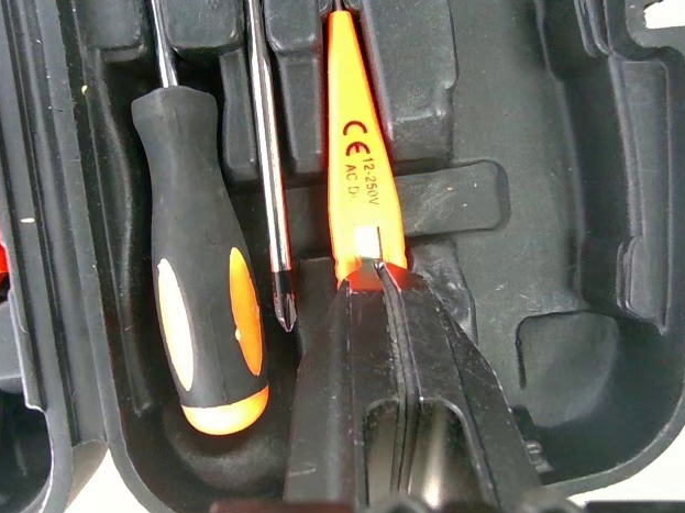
Tell me: the spot at pixel <43, 408> or the spot at pixel <549, 289>, which is nearer the camera? Answer in a sentence. The nearer one is the spot at pixel <43, 408>.
Compare the depth of the spot at pixel <437, 381> and the slim red-orange screwdriver at <358, 168>. Which is farther? Answer in a sentence. My answer is the slim red-orange screwdriver at <358, 168>.
What's farther from the viewpoint: the spot at pixel <321, 341> or the spot at pixel <246, 231>? Answer in a sentence. The farther one is the spot at pixel <246, 231>.
Could you estimate how far the spot at pixel <519, 69> is from the camera? Tell me briefly. About 11.5 centimeters from the camera.
